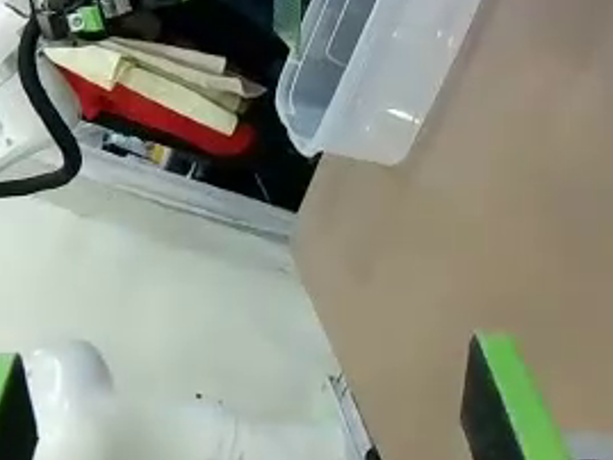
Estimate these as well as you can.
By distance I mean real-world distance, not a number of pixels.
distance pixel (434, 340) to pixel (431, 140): 20.3cm
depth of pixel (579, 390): 47.9cm
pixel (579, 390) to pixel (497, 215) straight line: 18.5cm
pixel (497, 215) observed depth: 62.8cm
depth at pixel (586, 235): 51.8cm
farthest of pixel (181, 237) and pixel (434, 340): pixel (181, 237)
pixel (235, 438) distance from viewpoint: 97.4cm
